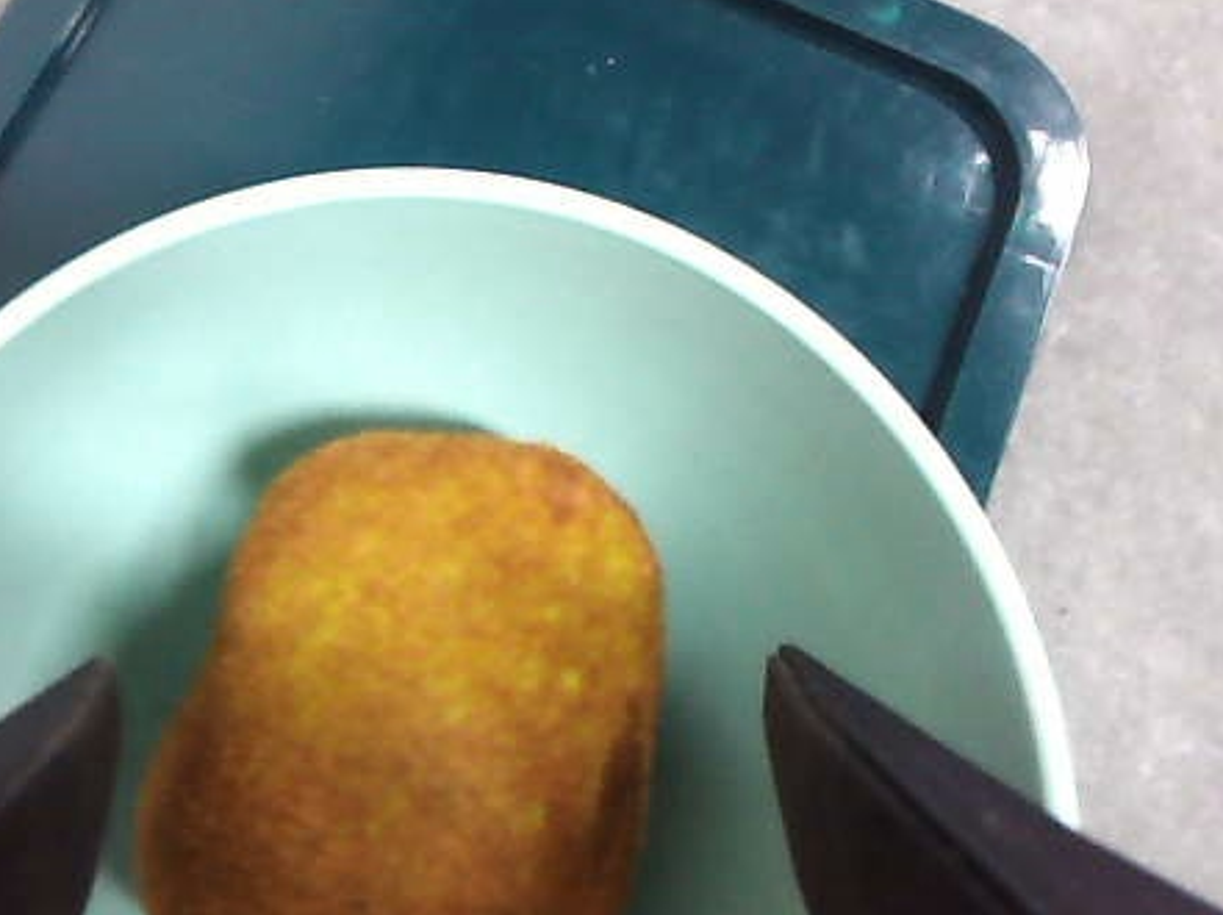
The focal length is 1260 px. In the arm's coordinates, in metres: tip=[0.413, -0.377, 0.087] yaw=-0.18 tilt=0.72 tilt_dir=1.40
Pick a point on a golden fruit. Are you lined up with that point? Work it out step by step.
Golden fruit: pixel (406, 733)
Spot straight below the gripper: (458, 694)
Error right in the picture ~ -0.005 m
Error up in the picture ~ -0.004 m
Picture right, in the arm's axes = (cos(yaw), sin(yaw)) = (cos(-0.18), sin(-0.18)) = (0.984, -0.179)
Picture up, in the arm's axes = (-sin(yaw), cos(yaw)) = (0.179, 0.984)
Move = error right * picture right + error up * picture up = -0.005 * (0.984, -0.179) + (-0.004) * (0.179, 0.984) = (-0.006, -0.003) m
Goal = tip + move = (0.413, -0.377) + (-0.006, -0.003) = (0.407, -0.380) m
Distance to move = sqrt((-0.006)**2 + (-0.003)**2) = 0.007 m
Lined up (within 0.02 m)? 0.007 < 0.02, so yes
